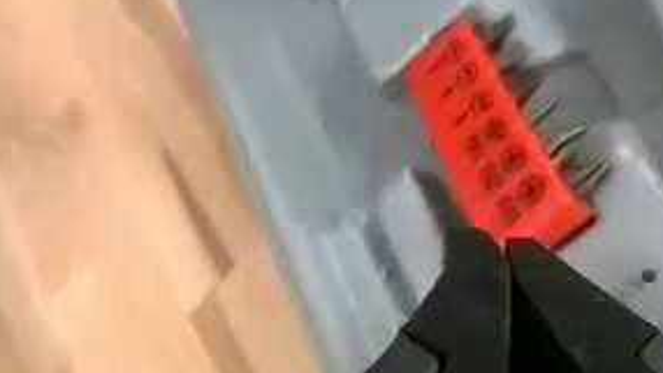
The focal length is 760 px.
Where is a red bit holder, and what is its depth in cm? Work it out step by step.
Pixel: (518, 200)
Edge pixels: (447, 171), (528, 120)
Span in pixels = √((528 − 447)² + (171 − 120)²) = 96 px
Actual span ≈ 1.9 cm
Distance from the camera = focal length × actual span ÷ span in pixels = 760 × 1.9 ÷ 96 = 15.0 cm
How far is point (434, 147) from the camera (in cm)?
16.2
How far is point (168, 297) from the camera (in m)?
0.201
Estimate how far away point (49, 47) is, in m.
0.253
